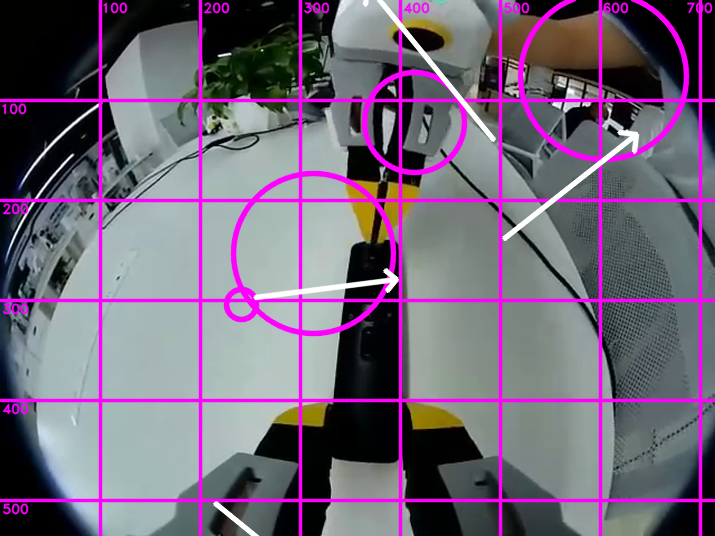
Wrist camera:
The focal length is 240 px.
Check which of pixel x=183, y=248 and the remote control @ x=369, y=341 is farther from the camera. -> Pixel x=183, y=248 is further away.
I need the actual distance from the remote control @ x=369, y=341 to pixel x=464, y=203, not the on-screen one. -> Looks like 200 mm.
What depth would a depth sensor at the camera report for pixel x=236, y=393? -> It's about 132 mm away.
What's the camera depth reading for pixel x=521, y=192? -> Roughly 272 mm from the viewpoint.
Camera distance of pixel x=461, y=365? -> Depth: 142 mm.
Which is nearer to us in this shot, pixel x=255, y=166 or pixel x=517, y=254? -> Pixel x=517, y=254 is nearer.
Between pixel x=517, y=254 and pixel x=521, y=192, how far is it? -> 144 mm
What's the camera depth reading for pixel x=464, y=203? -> The camera is 250 mm from pixel x=464, y=203.
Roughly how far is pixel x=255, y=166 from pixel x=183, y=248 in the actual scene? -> Somewhere around 204 mm.
